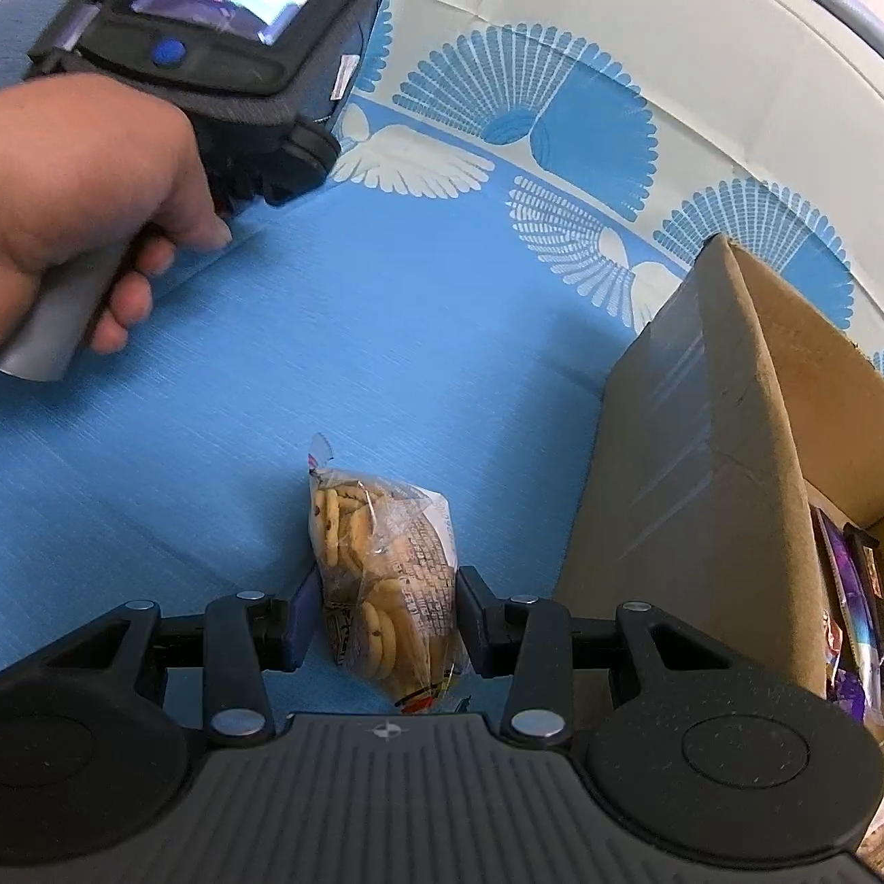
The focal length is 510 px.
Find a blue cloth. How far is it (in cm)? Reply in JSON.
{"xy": [327, 341], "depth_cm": 26.3}
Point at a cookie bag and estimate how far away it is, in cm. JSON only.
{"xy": [388, 579], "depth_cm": 11.7}
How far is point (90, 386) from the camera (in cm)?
20.4
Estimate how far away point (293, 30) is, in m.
0.12
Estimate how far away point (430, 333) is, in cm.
29.2
